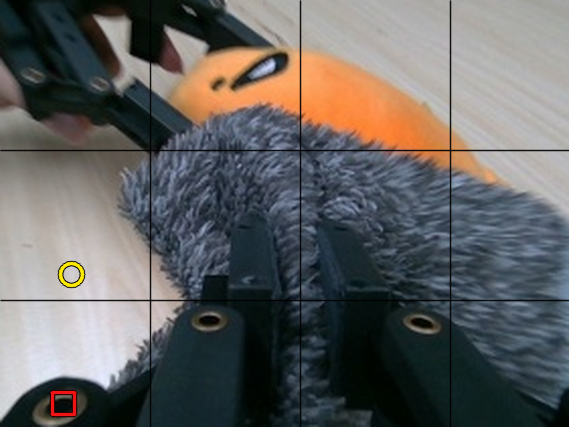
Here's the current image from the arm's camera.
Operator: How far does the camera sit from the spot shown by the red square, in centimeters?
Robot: approx. 6 cm
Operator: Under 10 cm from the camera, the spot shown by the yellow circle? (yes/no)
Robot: no
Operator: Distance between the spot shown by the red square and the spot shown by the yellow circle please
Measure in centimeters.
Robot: approx. 18 cm
